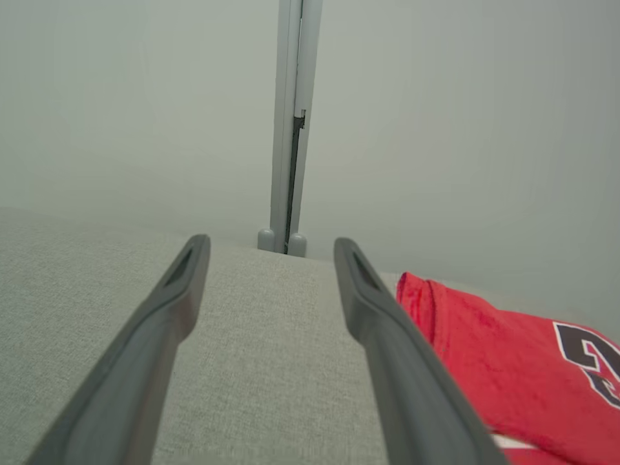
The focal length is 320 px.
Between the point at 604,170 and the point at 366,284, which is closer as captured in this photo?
the point at 366,284

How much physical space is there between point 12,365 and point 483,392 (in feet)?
1.140

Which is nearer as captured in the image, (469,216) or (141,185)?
(469,216)

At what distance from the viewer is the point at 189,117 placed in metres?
0.597

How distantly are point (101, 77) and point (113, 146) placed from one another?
0.462 feet

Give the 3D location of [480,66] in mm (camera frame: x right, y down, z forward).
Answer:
(258, -254, 497)

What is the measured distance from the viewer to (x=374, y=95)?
538 mm

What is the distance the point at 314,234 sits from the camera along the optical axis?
68.6 cm

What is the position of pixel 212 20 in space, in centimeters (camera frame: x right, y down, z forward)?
(-16.5, -36.3, 51.2)

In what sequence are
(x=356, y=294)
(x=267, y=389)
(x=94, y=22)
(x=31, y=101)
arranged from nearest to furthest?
(x=356, y=294)
(x=267, y=389)
(x=94, y=22)
(x=31, y=101)

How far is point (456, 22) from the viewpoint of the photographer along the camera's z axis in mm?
474

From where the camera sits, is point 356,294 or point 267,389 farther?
point 267,389

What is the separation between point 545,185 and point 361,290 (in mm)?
621

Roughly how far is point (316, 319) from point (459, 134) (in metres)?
0.425

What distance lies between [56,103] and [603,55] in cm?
99.4

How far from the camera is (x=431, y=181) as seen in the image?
1.945 feet

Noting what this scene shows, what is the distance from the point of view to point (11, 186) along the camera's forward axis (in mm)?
764

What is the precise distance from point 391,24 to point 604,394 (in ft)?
1.671

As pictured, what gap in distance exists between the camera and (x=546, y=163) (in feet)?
1.800

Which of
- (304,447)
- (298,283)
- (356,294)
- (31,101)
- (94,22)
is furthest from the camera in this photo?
(31,101)

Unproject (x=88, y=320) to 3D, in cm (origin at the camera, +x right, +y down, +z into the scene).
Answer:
(-19.7, 7.9, 25.8)

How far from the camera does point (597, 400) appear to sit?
0.230m

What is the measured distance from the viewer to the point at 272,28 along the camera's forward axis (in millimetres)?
509
